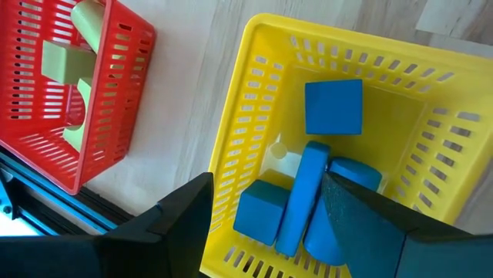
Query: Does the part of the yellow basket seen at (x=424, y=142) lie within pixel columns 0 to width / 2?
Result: No.
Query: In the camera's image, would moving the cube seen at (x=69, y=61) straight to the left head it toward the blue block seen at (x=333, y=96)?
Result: No.
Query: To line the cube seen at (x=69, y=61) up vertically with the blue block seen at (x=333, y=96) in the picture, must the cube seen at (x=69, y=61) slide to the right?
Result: Yes.
